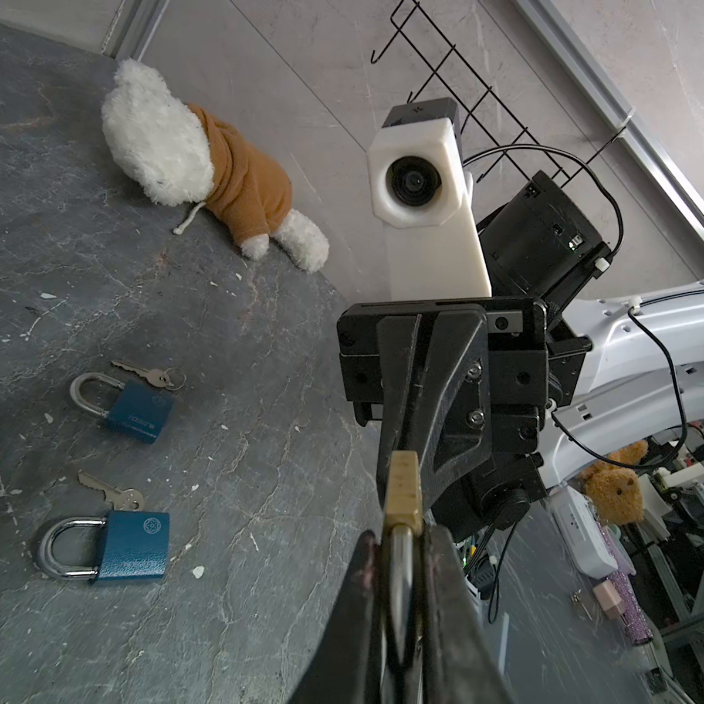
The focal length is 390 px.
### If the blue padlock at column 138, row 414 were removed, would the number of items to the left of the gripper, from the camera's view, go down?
Yes.

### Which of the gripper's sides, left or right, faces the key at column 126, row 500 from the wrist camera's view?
Left.

